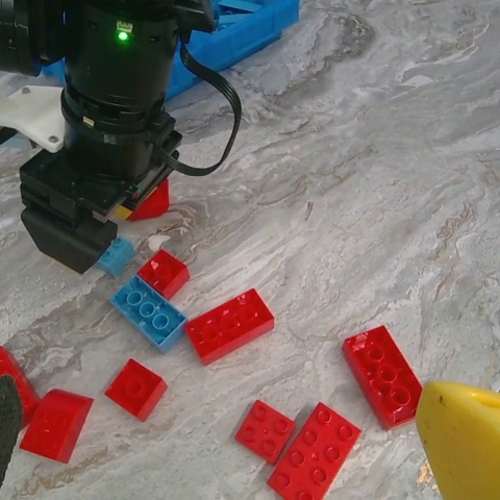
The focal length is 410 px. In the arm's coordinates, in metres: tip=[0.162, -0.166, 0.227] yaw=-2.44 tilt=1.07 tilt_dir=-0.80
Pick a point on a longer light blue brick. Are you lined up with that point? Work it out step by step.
Longer light blue brick: pixel (149, 310)
Where the gripper would land if lowered straight down: (257, 492)
Gap right in the picture ≈ -0.080 m
Gap up in the picture ≈ 0.130 m
Picture right, in the arm's axes = (cos(yaw), sin(yaw)) = (cos(-2.44), sin(-2.44)) = (-0.764, -0.645)
Picture up, in the arm's axes = (-sin(yaw), cos(yaw)) = (0.645, -0.764)
Move = gap right × picture right + gap up × picture up = -0.080 × (-0.764, -0.645) + 0.130 × (0.645, -0.764) = (0.145, -0.048) m
New position = tip + move = (0.162, -0.166) + (0.145, -0.048) = (0.307, -0.214) m
Distance to move = √(0.145² + (-0.048)²) = 0.153 m
Lined up (within 0.02 m)? 0.153 ≥ 0.02, so no
